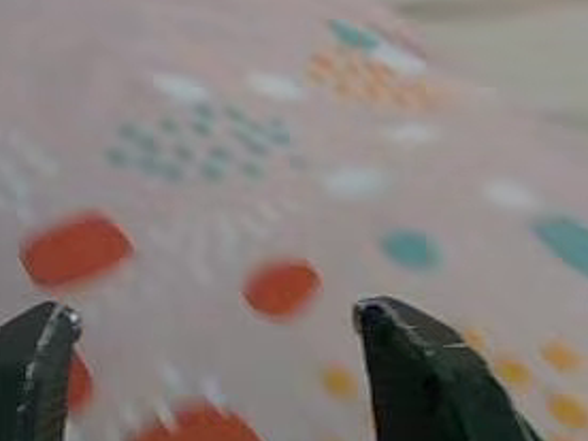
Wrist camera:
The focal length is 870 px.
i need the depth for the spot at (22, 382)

approximately 3.3 inches

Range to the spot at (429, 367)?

approximately 3.6 inches

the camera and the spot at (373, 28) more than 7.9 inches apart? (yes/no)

yes

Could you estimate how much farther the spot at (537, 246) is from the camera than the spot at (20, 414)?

approximately 7.7 inches

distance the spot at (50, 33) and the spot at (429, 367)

approximately 12.4 inches

